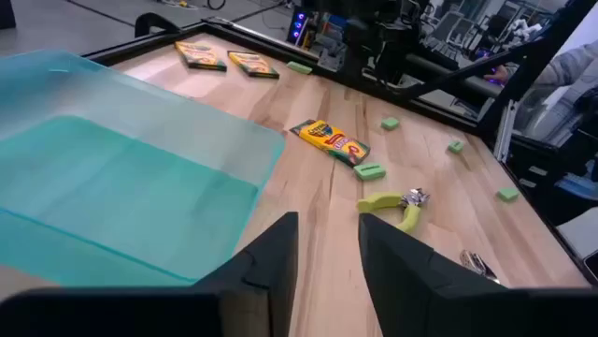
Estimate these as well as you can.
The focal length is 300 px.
Query: Say whether the bright green block at x=455, y=146 is left of the gripper. True or false?
Result: false
Query: Along the approach axis only, how far from the fingertips to the bright green block at x=455, y=146? A rough figure will do. Don't use digits.
Result: fourteen inches
Query: Could you work out how far sideways the hand needs to shift to line up with the pliers? A rough figure will do. Don't use digits.
Result: three inches to the right
